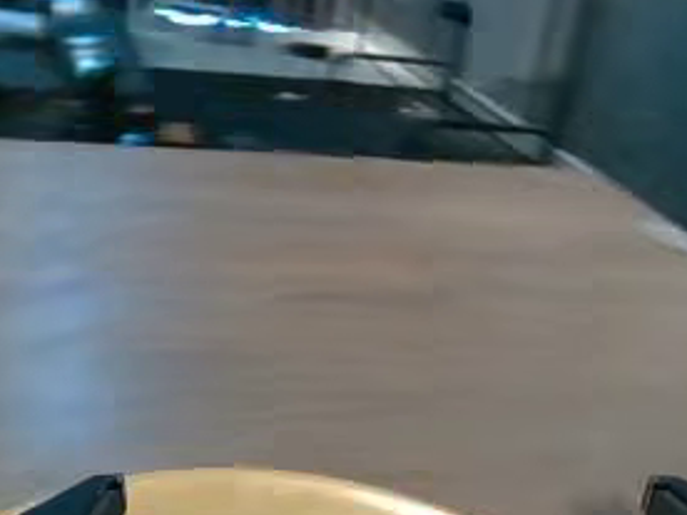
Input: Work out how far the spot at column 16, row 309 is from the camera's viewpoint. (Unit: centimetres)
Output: roughly 42.3 cm
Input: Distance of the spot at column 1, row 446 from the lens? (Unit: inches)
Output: roughly 12.9 in
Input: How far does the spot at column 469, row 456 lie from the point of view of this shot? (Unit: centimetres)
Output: roughly 37.0 cm
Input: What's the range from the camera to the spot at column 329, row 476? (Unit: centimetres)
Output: roughly 34.0 cm
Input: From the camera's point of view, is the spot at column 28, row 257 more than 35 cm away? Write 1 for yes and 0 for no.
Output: 1
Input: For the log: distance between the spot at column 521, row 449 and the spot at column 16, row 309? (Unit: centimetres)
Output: roughly 21.7 cm
